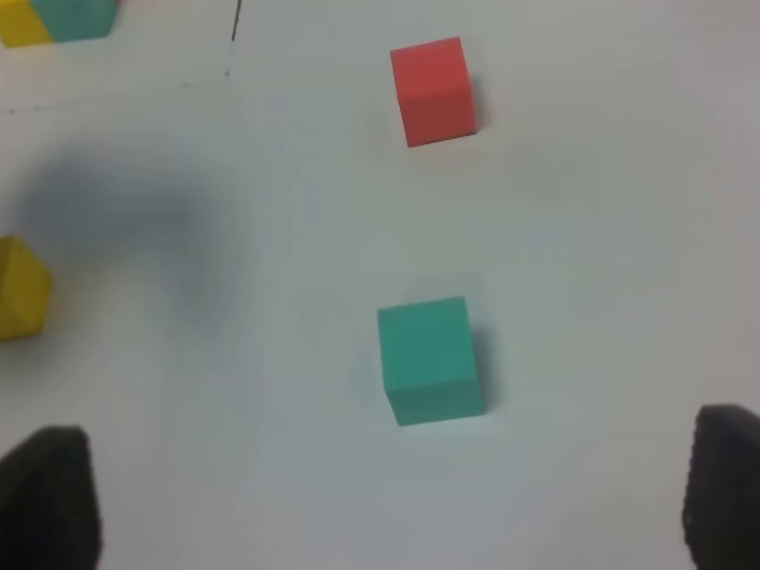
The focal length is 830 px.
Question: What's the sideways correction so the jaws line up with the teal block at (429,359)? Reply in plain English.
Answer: 1.2 in to the right, approximately.

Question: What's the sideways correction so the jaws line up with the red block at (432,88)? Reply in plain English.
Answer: About 1.6 in to the right, I think.

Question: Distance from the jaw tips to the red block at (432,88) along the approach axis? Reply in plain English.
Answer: 13.7 in or so.

